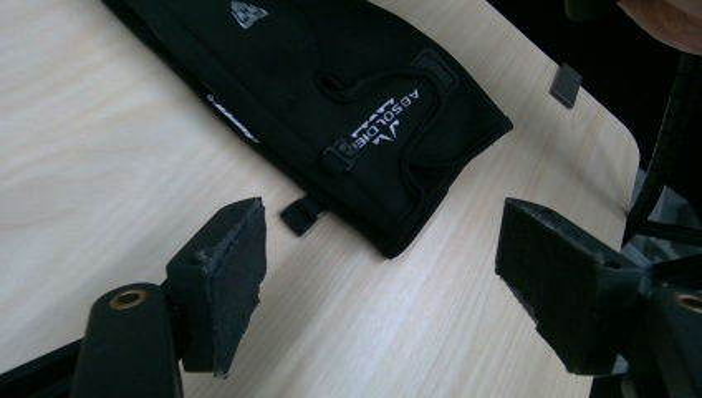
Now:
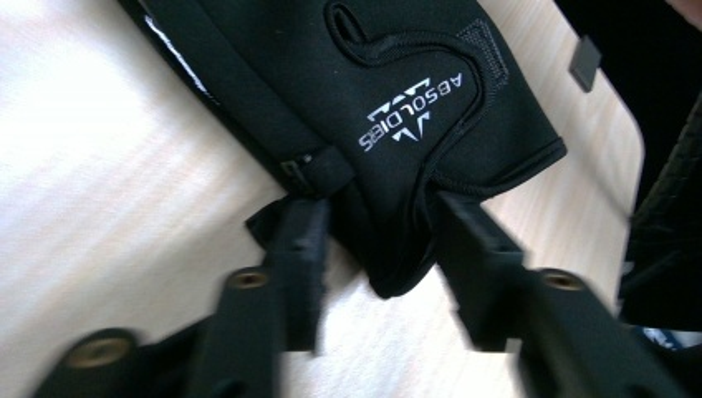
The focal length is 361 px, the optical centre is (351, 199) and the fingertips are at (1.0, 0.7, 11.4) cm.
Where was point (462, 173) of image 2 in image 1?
[433, 155]
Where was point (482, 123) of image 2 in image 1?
[442, 118]
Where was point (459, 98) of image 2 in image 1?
[419, 105]
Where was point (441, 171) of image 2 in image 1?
[416, 157]
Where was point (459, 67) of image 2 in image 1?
[415, 85]
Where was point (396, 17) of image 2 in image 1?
[363, 66]
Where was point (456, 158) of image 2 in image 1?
[426, 146]
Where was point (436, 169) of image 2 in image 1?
[412, 157]
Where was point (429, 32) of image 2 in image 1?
[388, 68]
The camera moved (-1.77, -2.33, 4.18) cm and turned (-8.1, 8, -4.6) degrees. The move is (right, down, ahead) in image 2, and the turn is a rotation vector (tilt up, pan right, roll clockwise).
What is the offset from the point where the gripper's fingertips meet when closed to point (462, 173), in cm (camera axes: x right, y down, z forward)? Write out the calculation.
In image 1: (433, 155)
Lens distortion: small
Corrected for the turn = (433, 155) rotated by (8.1, -8, 4.6) degrees = (388, 108)
Parallax in x = 388 - 462 = -74 px
Pixels from centre = 388 - 351 = 37 px
Depth = (focal length * move right - pixels from centre * move ahead) / parallax = (361 * (-1.77) - 37 * 4.18) / (-74) = (-638.97 - 154.66) / (-74) = -793.63 / (-74) = 10.7 cm
Right of the camera = (x - centre x) * depth / focal length = (462 - 351) * 10.7 / 361 = 3.3 cm
Down from the camera = (y - centre y) * depth / focal length = (173 - 199) * 10.7 / 361 = -0.8 cm
Offset = (right, down, depth) - fingertips = (3.3, -0.8, 10.7) - (1.0, 0.7, 11.4) = (2.3, -1.5, -0.7) cm
Between the fingers? maybe
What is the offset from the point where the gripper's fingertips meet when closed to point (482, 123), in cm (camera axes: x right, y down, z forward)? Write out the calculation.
In image 1: (442, 118)
Lens distortion: small
Corrected for the turn = (442, 118) rotated by (8.1, -8, 4.6) degrees = (401, 71)
Parallax in x = 401 - 482 = -81 px
Pixels from centre = 401 - 351 = 50 px
Depth = (focal length * move right - pixels from centre * move ahead) / parallax = (361 * (-1.77) - 50 * 4.18) / (-81) = (-638.97 - 209) / (-81) = -847.97 / (-81) = 10.5 cm
Right of the camera = (x - centre x) * depth / focal length = (482 - 351) * 10.5 / 361 = 3.8 cm
Down from the camera = (y - centre y) * depth / focal length = (123 - 199) * 10.5 / 361 = -2.2 cm
Offset = (right, down, depth) - fingertips = (3.8, -2.2, 10.5) - (1.0, 0.7, 11.4) = (2.8, -2.9, -0.9) cm
Between the fingers? no
